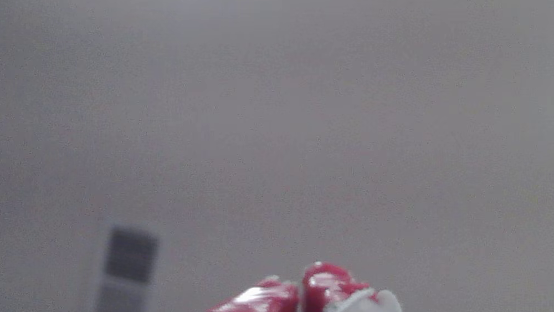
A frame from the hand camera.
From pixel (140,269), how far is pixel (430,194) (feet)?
2.5 ft
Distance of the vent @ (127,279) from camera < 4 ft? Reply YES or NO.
NO
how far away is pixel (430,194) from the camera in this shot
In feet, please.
5.7 ft
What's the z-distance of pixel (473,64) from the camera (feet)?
5.6 ft
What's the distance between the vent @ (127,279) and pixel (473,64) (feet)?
3.5 ft
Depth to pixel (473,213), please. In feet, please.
5.7 ft
